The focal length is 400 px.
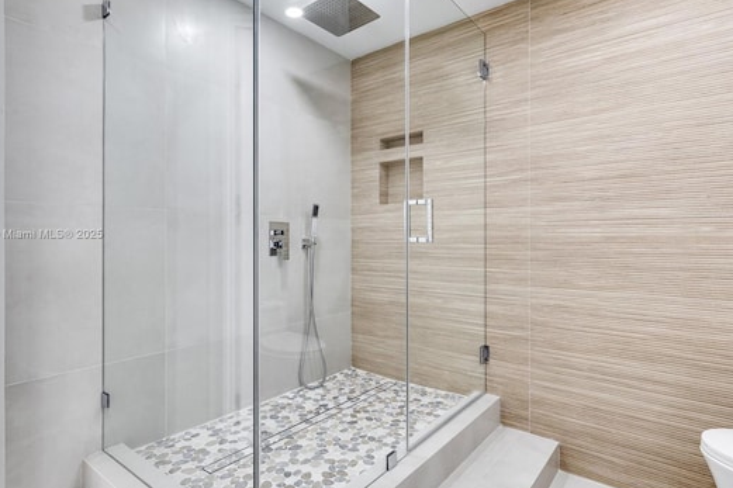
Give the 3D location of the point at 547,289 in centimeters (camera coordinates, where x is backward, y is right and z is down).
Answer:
(-186, 85, 21)

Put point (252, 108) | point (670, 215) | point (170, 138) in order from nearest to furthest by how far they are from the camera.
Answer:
point (252, 108) → point (170, 138) → point (670, 215)

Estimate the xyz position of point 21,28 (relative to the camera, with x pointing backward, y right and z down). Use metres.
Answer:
(-1.26, -1.08, -0.68)

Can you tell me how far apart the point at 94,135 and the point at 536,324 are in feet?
6.52

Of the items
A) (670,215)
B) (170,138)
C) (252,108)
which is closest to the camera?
(252,108)

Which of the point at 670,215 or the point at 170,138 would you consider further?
the point at 670,215

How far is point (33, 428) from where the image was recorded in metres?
1.29

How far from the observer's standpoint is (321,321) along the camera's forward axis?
1.33 m

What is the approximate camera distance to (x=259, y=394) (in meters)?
1.10

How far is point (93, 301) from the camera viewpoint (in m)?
1.43

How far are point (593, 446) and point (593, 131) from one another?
1382 mm

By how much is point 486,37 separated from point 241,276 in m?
1.75

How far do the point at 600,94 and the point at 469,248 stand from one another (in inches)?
34.4

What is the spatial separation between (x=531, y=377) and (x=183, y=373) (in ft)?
5.01

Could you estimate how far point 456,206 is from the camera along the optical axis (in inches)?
72.8

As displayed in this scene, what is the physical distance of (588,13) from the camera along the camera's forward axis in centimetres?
174

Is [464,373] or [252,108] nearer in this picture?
[252,108]

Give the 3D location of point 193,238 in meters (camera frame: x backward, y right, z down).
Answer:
(-1.27, -0.54, -0.02)

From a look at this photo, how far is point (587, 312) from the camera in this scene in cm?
176

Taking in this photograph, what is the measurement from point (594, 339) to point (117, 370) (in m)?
1.89

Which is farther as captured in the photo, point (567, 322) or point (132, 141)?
point (567, 322)

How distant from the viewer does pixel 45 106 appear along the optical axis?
51.4 inches

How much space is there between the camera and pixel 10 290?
1237mm
